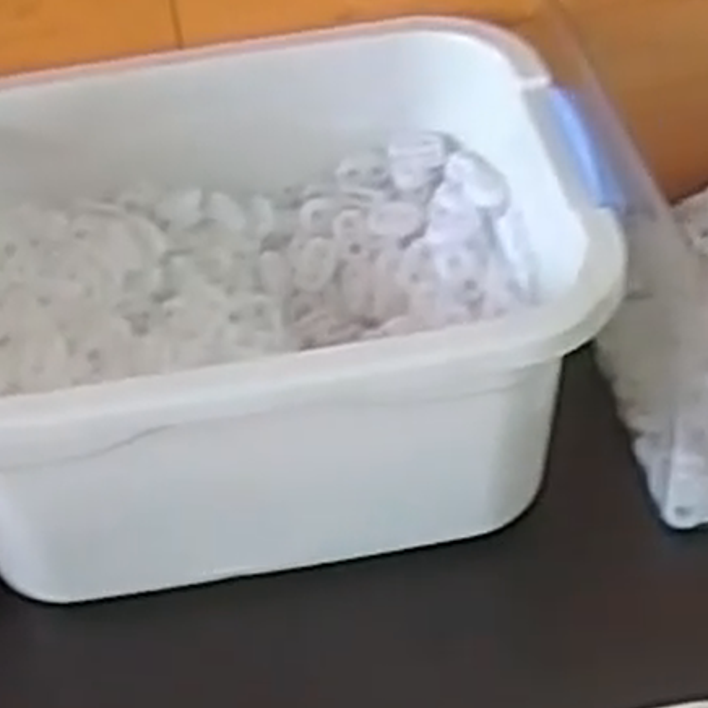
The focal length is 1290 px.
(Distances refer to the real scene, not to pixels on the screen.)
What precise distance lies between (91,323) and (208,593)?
0.110m

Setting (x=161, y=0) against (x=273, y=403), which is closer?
(x=273, y=403)

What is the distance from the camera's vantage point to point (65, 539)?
43.9 cm

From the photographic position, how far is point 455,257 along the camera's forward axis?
1.643 feet

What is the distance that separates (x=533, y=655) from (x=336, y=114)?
0.776 ft

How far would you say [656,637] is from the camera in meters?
0.509

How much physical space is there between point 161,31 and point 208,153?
0.053 m

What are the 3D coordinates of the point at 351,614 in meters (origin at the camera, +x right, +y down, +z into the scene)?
(-0.001, 0.100, 0.485)

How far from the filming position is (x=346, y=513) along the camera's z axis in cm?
44.8

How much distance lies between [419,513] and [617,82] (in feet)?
1.165

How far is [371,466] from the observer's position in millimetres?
432

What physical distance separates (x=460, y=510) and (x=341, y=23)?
0.207 metres

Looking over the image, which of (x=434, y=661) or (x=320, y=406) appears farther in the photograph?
(x=434, y=661)

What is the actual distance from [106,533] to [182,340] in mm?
83

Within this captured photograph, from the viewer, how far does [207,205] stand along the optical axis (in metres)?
0.543

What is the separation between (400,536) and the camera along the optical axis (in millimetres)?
461

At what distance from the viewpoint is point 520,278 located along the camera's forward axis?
1.564 feet

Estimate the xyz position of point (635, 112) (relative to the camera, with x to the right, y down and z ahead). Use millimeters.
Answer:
(154, -129, 727)

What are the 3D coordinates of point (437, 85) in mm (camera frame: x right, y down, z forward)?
(33, -106, 535)

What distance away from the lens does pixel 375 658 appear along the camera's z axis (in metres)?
0.489
